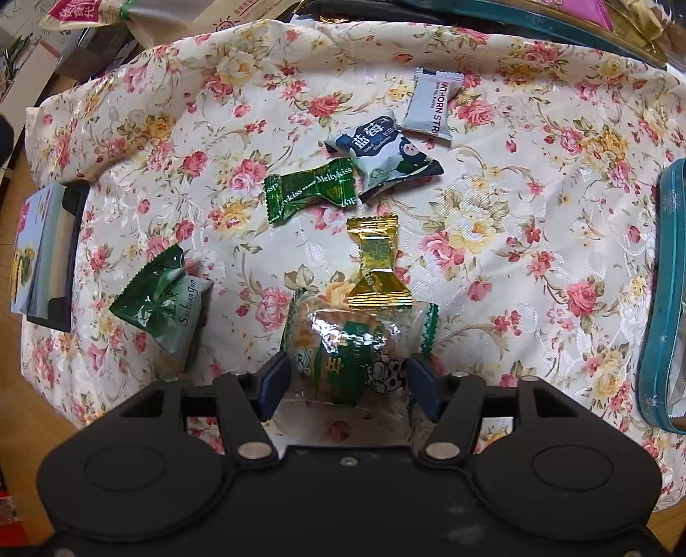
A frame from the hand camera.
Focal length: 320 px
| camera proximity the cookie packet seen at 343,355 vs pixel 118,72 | cookie packet seen at 343,355 |
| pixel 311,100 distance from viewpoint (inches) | 8.4 |
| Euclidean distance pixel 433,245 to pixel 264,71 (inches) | 7.4 |
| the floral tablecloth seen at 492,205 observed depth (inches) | 7.1 |
